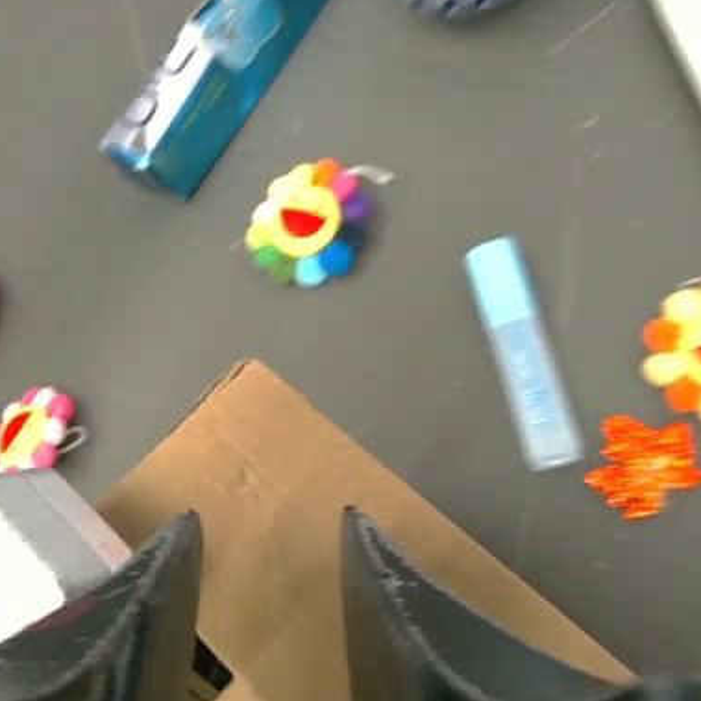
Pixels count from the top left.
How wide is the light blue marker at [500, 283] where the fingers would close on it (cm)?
Roughly 2.4cm.
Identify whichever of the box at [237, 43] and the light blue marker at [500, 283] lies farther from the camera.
The box, it's more distant.
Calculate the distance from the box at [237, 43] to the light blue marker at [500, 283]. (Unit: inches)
They're about 9.0in apart.
